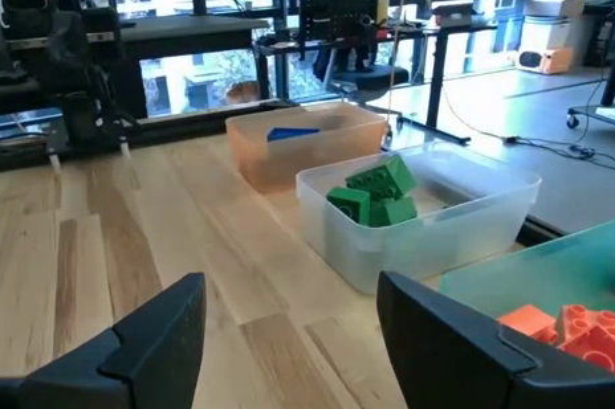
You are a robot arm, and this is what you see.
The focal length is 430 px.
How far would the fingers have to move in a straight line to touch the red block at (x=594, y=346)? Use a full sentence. Distance from the claw tips to the red block at (x=594, y=346) is estimated at 24.3 centimetres.
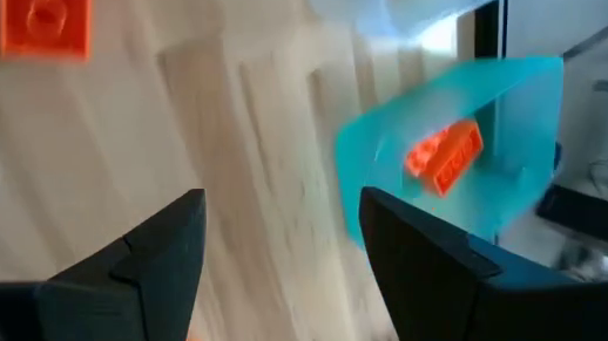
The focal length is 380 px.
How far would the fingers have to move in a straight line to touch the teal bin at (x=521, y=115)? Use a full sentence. Distance from the claw tips to the teal bin is estimated at 31.6 centimetres.
